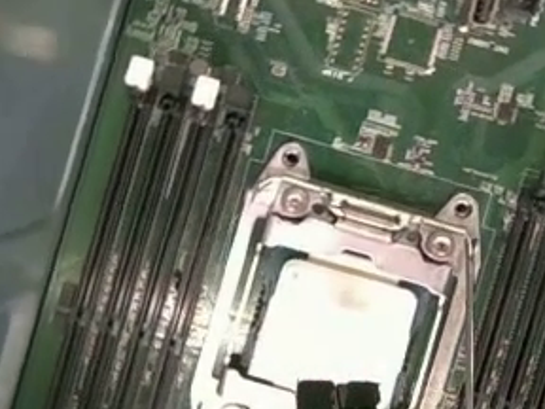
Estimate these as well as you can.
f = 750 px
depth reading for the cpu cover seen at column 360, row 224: 230 millimeters
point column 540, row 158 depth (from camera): 232 millimeters
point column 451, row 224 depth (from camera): 233 millimeters
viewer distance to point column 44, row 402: 247 millimeters
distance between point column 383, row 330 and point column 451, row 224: 39 millimeters
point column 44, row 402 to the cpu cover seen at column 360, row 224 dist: 115 millimeters
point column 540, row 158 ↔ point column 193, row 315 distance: 119 millimeters
